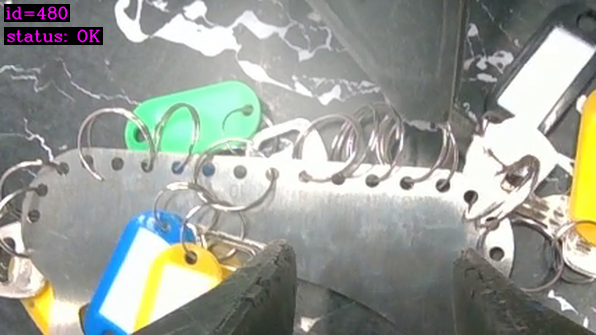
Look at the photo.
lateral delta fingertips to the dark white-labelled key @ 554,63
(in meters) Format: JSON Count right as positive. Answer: {"right_m": 0.054}
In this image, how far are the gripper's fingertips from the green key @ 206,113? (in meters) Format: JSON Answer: {"answer_m": 0.080}
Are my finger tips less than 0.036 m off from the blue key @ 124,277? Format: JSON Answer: {"answer": false}
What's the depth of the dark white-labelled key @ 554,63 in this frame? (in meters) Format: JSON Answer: {"answer_m": 0.179}
